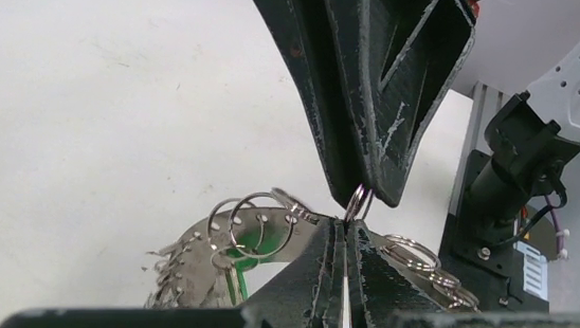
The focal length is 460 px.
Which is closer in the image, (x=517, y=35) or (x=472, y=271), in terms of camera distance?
(x=472, y=271)

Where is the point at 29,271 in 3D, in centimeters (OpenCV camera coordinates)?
(-19.3, 8.0, 36.8)

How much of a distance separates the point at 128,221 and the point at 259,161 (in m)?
0.148

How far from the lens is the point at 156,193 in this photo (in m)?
0.446

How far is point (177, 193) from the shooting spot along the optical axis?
45.1 centimetres

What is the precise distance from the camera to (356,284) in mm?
90

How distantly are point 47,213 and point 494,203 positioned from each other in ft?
1.440

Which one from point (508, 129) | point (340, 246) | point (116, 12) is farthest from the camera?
point (116, 12)

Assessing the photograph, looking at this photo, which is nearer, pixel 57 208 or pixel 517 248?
pixel 57 208

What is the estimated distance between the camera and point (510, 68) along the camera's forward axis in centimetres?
73.0

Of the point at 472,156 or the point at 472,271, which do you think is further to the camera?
the point at 472,156

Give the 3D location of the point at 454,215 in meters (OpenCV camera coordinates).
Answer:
(0.192, 0.060, 0.515)

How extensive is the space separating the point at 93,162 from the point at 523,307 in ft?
1.461

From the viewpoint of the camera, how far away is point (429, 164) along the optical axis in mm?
571

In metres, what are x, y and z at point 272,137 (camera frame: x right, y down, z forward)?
(-0.018, -0.031, 0.538)

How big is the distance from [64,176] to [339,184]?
35.9 centimetres

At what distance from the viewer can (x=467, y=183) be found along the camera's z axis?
0.548m

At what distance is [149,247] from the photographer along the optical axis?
404 mm

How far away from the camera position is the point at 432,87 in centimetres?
16.2

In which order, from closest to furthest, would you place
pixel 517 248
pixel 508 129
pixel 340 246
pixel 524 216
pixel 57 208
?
pixel 340 246, pixel 57 208, pixel 508 129, pixel 517 248, pixel 524 216

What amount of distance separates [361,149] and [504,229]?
433 millimetres

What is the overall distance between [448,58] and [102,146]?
39.1 centimetres

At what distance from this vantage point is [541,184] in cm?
45.2
